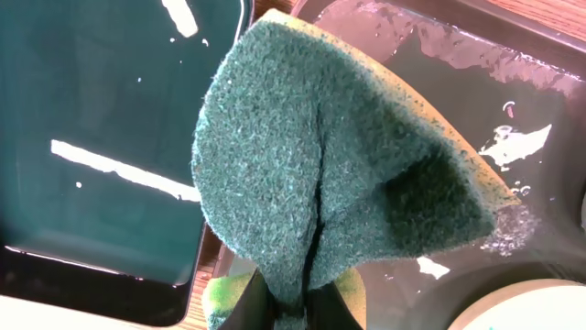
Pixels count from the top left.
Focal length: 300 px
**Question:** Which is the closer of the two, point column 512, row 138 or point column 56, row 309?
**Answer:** Point column 512, row 138 is closest.

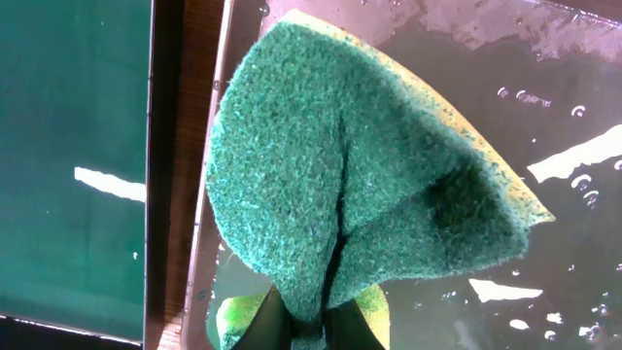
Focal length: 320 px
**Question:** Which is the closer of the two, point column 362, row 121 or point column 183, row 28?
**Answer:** Point column 362, row 121 is closest.

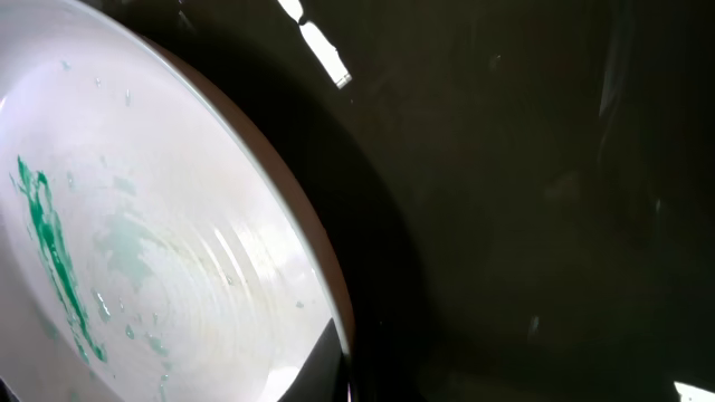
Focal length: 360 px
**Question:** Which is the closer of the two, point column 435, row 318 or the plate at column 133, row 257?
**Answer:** Point column 435, row 318 is closest.

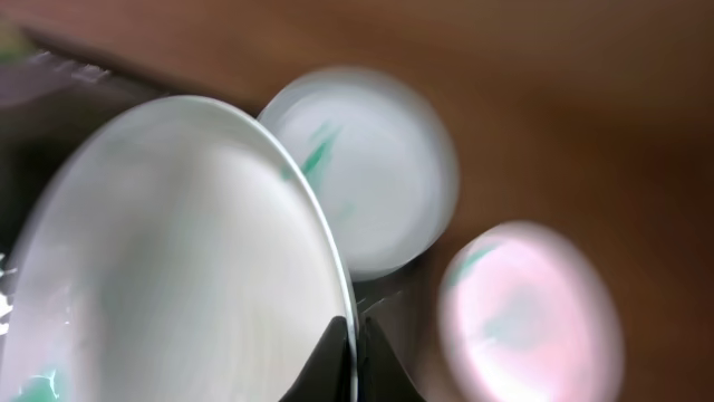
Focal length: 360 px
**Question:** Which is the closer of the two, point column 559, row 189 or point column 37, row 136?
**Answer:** Point column 37, row 136 is closest.

